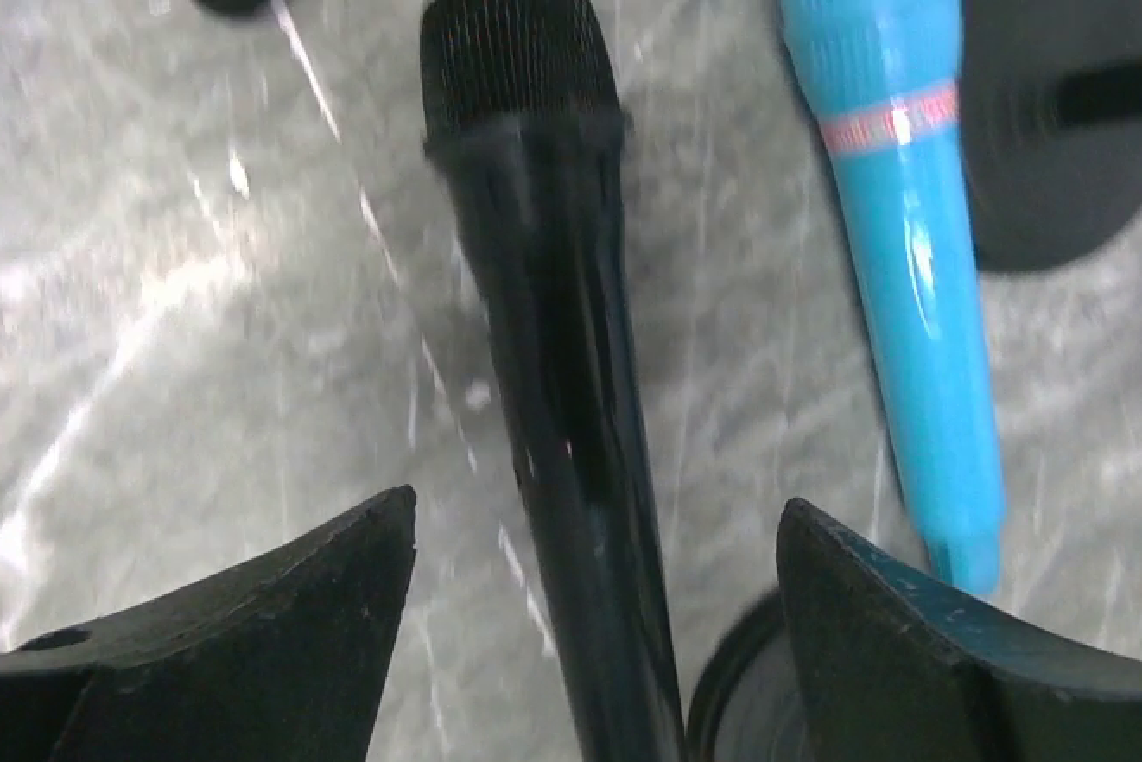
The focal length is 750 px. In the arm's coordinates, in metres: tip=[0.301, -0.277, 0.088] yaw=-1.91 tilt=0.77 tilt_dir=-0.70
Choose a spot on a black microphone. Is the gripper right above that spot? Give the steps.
Black microphone: at (522, 111)
Spot straight below the gripper: (545, 458)
Gap right in the image ~ -0.008 m
Gap up in the image ~ 0.080 m
Image right, in the arm's axes = (cos(yaw), sin(yaw)) = (cos(-1.91), sin(-1.91)) = (-0.333, -0.943)
Image up, in the arm's axes = (-sin(yaw), cos(yaw)) = (0.943, -0.333)
Move = gap right * image right + gap up * image up = -0.008 * (-0.333, -0.943) + 0.080 * (0.943, -0.333) = (0.078, -0.019) m
Goal = tip + move = (0.301, -0.277) + (0.078, -0.019) = (0.379, -0.296) m
Length of the move = sqrt(0.078**2 + (-0.019)**2) = 0.080 m
Lined up (within 0.02 m)? 0.080 >= 0.02, so no
